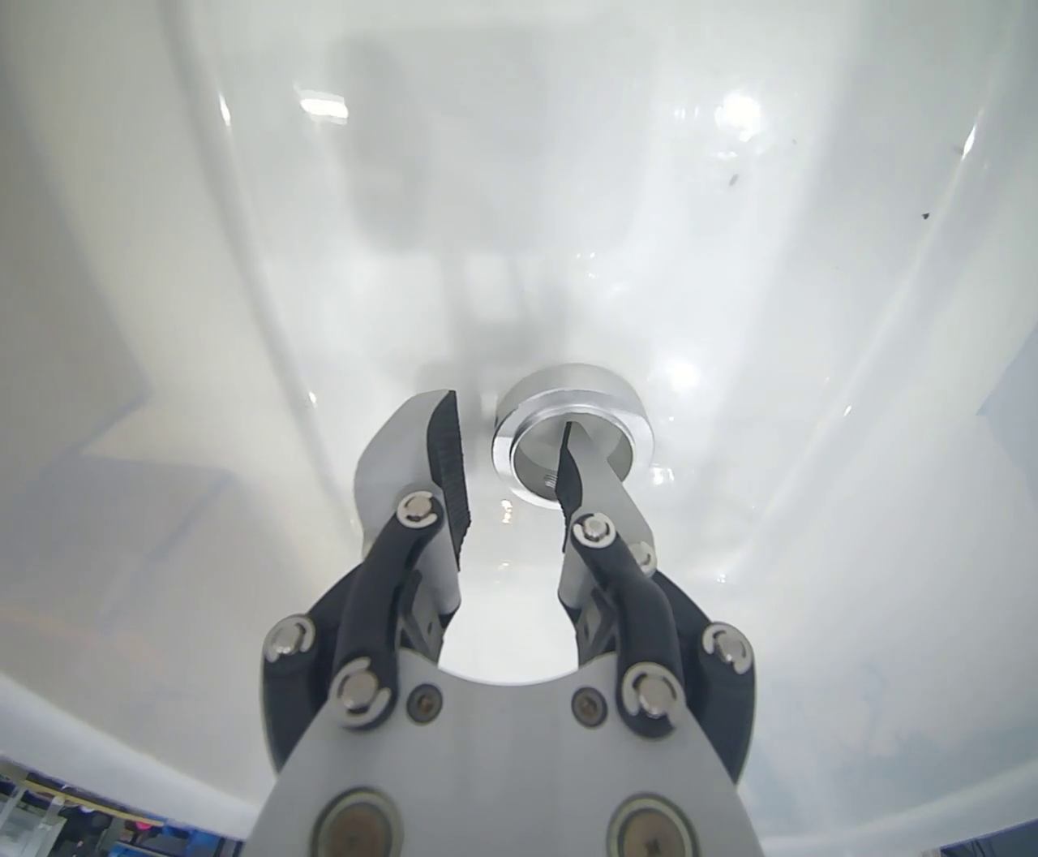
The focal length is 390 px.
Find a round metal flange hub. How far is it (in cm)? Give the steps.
Pixel: (593, 397)
Opposite edges: (493, 460), (640, 401)
Span in the image = √((640 - 493)² + (460 - 401)²) = 158 px
Actual span ≈ 4.8 cm
Depth = focal length · actual span / span in the image = 390 · 4.8 / 158 = 11.8 cm
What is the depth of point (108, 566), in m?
0.107
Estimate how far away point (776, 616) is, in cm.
18.9
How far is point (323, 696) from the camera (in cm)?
6.5
